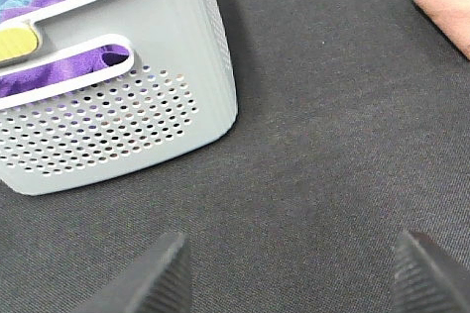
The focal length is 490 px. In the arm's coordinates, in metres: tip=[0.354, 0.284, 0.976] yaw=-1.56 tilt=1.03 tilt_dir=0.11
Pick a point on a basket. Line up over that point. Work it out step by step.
Basket: at (124, 110)
Where the gripper would land: below the image
Gap right in the image ~ -0.161 m
Gap up in the image ~ 0.216 m
Image right, in the arm's axes = (cos(yaw), sin(yaw)) = (cos(-1.56), sin(-1.56)) = (0.011, -1.000)
Image up, in the arm's axes = (-sin(yaw), cos(yaw)) = (1.000, 0.011)
Move = gap right * image right + gap up * image up = -0.161 * (0.011, -1.000) + 0.216 * (1.000, 0.011) = (0.214, 0.163) m
New position = tip + move = (0.354, 0.284) + (0.214, 0.163) = (0.568, 0.447) m
Distance to move = sqrt(0.214**2 + 0.163**2) = 0.269 m
Lined up already (within 0.02 m)? 0.269 >= 0.02, so no
